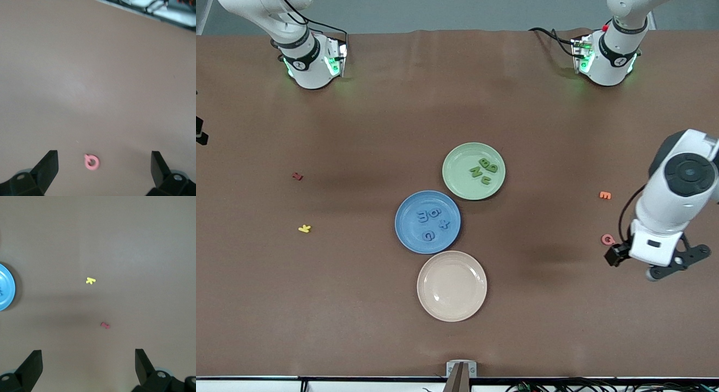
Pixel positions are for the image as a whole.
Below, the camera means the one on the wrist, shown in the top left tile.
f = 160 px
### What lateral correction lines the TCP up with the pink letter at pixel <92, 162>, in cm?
Left 4.3 cm.

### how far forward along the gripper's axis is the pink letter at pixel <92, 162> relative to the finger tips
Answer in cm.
19.9 cm.

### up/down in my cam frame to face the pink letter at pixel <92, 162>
Down.

